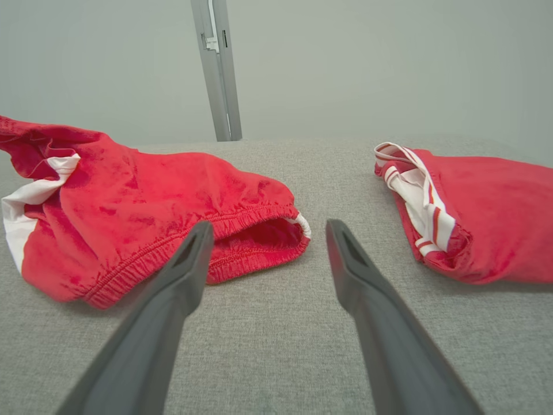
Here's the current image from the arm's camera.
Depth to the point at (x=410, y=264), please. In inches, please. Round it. About 9 inches
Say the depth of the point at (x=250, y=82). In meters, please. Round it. About 0.70 meters
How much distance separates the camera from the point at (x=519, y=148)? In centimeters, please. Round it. About 77 centimeters
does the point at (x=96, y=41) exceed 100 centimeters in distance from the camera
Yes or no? No
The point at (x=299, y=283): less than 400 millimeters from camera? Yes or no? Yes
